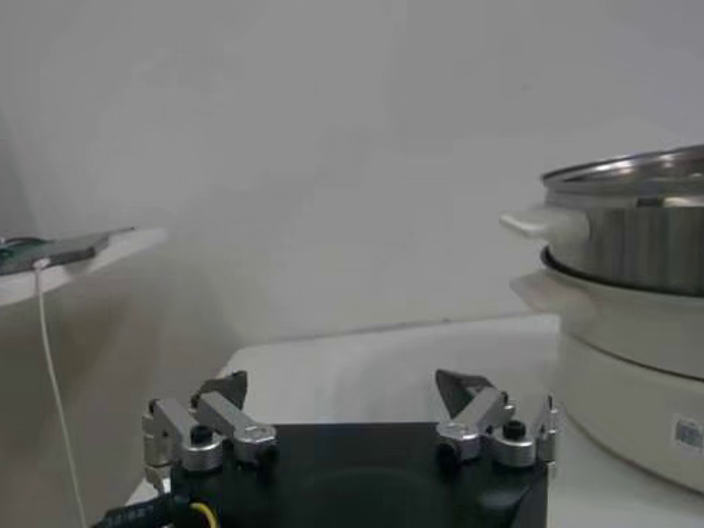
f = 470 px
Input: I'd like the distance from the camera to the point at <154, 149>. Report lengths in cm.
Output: 70.4
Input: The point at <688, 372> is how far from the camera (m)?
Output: 0.306
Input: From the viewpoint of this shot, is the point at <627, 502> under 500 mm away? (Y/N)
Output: Y
